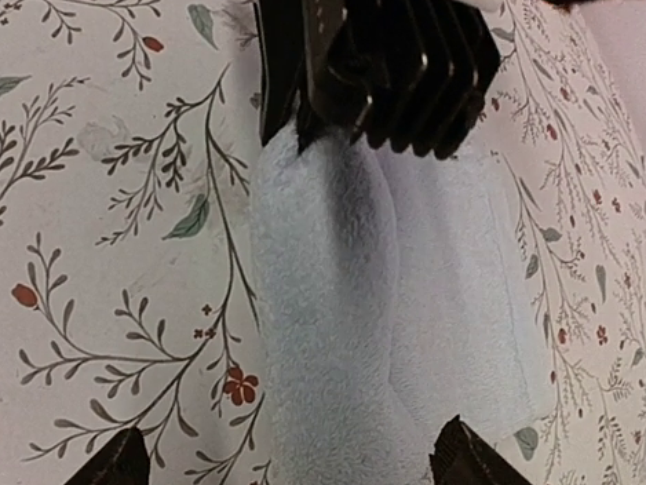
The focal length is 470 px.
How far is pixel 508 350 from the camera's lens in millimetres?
257

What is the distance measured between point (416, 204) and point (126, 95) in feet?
0.516

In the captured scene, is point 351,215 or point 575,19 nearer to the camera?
point 351,215

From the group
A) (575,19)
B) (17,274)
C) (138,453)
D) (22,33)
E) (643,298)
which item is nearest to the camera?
(138,453)

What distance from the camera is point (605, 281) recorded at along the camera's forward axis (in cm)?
34.1

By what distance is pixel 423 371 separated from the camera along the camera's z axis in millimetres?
221

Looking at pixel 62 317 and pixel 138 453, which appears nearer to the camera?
pixel 138 453

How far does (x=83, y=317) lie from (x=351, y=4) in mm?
145

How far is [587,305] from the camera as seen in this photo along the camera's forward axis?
31.7cm

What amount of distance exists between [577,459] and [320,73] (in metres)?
0.319

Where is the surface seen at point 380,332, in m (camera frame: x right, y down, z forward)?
(0.021, 0.033, 0.171)

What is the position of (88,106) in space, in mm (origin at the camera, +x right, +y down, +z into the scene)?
(-101, -58, 180)

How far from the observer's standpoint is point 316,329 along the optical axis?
164 mm

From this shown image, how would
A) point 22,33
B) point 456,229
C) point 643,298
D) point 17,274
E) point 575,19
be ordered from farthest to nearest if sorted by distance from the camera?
point 575,19
point 643,298
point 456,229
point 22,33
point 17,274

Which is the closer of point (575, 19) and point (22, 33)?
point (22, 33)

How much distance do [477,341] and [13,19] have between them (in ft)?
0.951

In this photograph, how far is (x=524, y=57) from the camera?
0.380 m

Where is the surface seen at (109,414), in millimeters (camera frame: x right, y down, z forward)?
(-77, 65, 154)

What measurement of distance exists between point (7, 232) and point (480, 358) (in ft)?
0.772

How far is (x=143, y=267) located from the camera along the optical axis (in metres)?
0.176

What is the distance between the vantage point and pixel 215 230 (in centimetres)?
19.5

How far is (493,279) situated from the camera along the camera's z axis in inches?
10.48

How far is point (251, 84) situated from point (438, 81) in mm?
168
